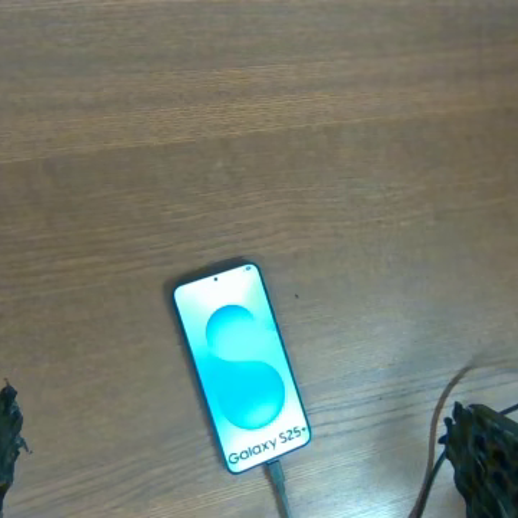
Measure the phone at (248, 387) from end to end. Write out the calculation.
Physical size ≈ 15.7 cm
Edges: (212, 273), (271, 458)
Size in pixels = √((271 - 212)² + (458 - 273)²) = 194 px
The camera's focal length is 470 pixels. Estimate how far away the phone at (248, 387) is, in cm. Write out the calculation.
Distance = focal length × physical size / size in pixels = 470 × 15.7 / 194 = 38.0 cm
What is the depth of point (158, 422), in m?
0.365
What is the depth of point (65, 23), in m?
0.375
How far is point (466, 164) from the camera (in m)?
0.460
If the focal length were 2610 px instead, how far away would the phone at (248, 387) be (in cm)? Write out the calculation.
Distance = focal length × physical size / size in pixels = 2610 × 15.7 / 194 = 211.2 cm
